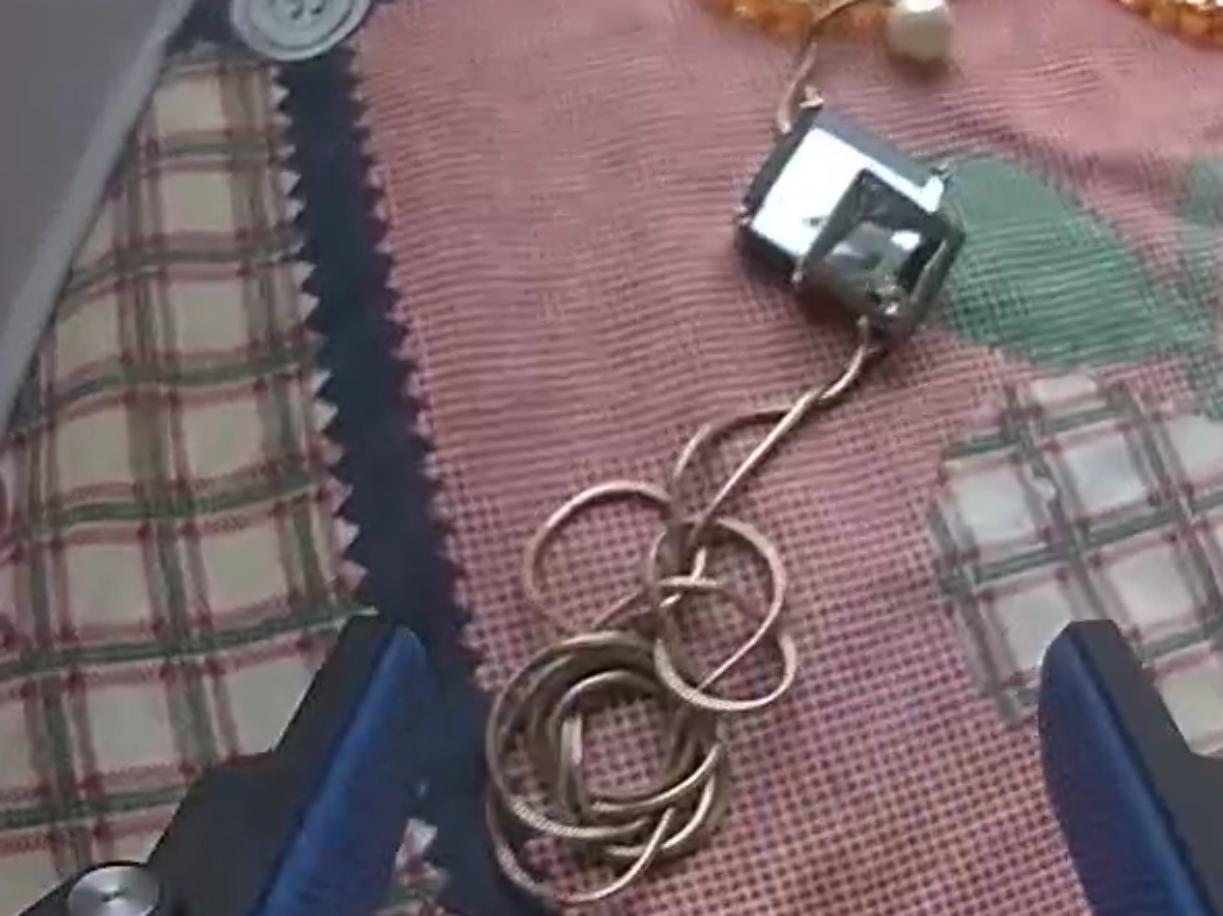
<question>Cropping slivers off the image's lower edge, which object is lost sooner, the square silver pendant or the pearl?</question>
<answer>The square silver pendant.</answer>
<question>If the photo is rotated 90 degrees clockwise, which ends up farther left: the pearl or the square silver pendant?</question>
<answer>The square silver pendant.</answer>
